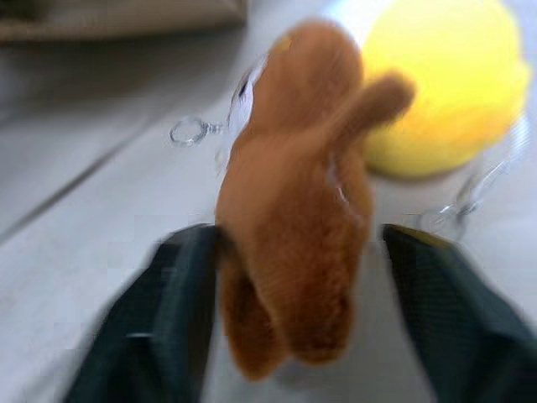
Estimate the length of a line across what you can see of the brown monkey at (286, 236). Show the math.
Actual size ~ 10.2 cm
Endpoints: (248, 378), (342, 30)
Apparent size = sqrt((342 - 248)**2 + (378 - 30)**2) = 360 px
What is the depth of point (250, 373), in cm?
8.5
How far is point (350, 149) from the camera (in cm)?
7.3
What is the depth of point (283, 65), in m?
0.100
